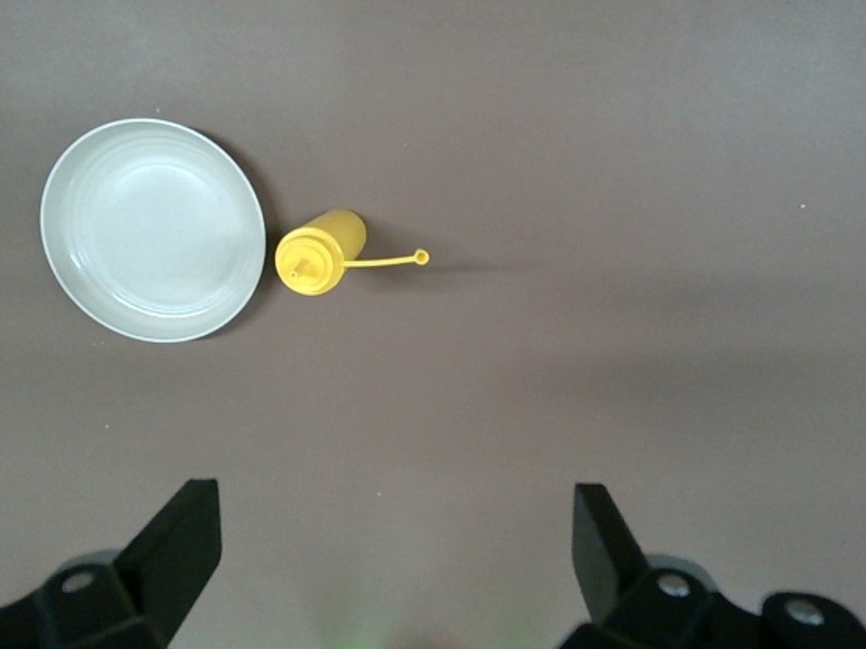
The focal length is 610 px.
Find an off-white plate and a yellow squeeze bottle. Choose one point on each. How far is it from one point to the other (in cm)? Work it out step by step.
Off-white plate: at (150, 211), depth ~ 54.1 cm
Yellow squeeze bottle: at (318, 250), depth ~ 40.3 cm
Offset in the image plane ~ 18.4 cm
Depth offset = 54.1 - 40.3 = 13.8 cm
Distance = sqrt(offset in the image plane**2 + depth offset**2) = sqrt(18.4**2 + 13.8**2) = 23.0 cm
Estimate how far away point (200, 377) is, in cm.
58.3
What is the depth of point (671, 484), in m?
0.605
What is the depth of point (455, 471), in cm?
60.3
